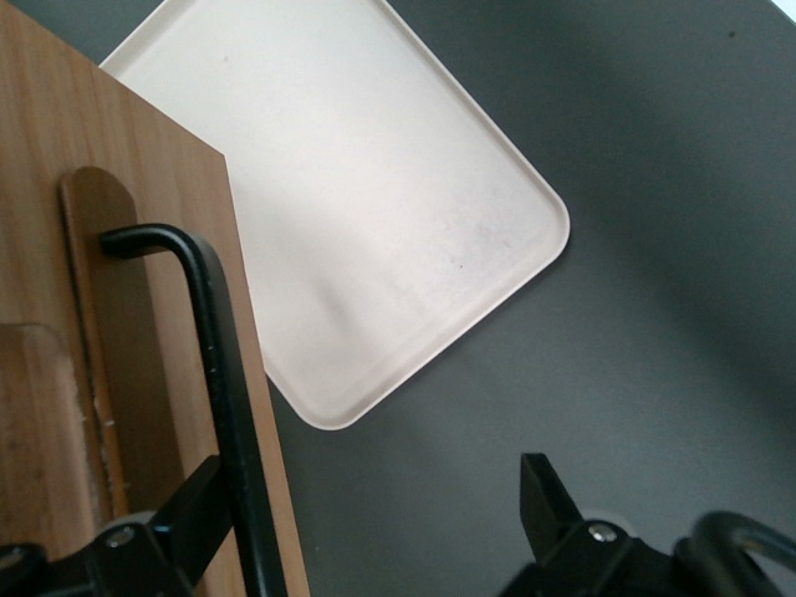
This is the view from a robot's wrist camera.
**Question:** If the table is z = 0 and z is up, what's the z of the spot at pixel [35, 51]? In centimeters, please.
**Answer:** 26

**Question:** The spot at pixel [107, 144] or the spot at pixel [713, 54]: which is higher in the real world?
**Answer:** spot at pixel [107, 144]

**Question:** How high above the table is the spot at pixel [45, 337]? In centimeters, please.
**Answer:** 27

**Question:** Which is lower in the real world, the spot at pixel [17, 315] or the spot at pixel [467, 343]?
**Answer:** spot at pixel [467, 343]

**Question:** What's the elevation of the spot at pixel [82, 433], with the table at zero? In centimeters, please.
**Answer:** 27

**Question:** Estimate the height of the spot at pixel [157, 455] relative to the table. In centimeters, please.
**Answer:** 25

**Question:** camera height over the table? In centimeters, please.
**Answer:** 38

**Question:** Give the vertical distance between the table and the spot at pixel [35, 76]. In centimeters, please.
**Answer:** 26

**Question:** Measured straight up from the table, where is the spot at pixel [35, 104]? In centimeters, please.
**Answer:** 26

